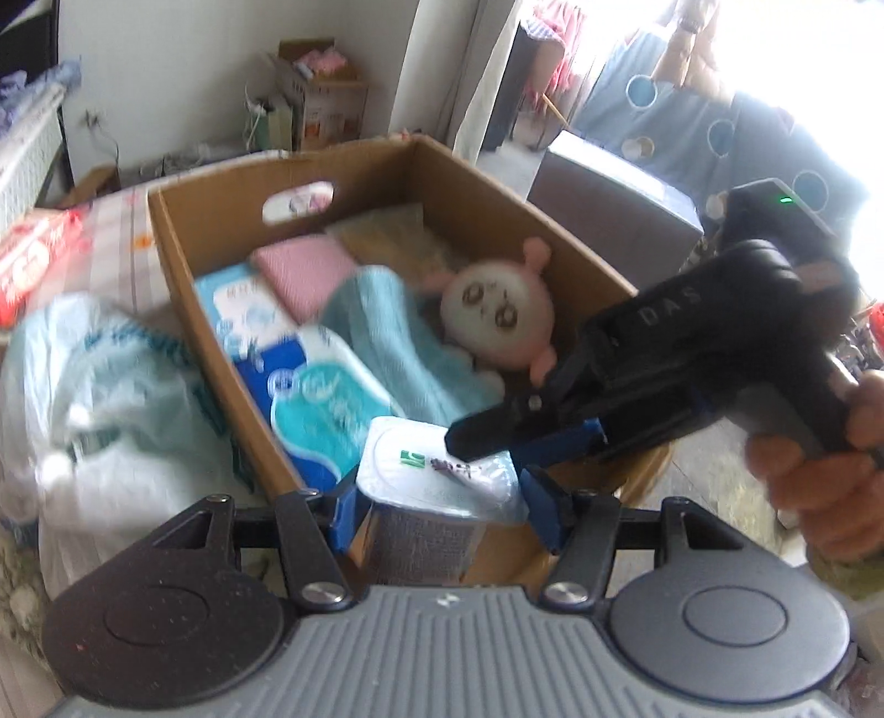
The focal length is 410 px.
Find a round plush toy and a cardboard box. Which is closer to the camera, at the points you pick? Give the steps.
Round plush toy: at (498, 312), depth: about 31.7 cm
Cardboard box: at (627, 215), depth: about 115.8 cm
Comparison: 31.7 < 115.8
Closer: round plush toy
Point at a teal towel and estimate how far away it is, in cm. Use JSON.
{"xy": [373, 310], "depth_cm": 29.0}
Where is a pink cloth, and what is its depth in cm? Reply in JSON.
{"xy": [305, 270], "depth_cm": 33.0}
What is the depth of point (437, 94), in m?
1.419
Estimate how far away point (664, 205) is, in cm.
108.2
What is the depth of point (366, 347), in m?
0.280
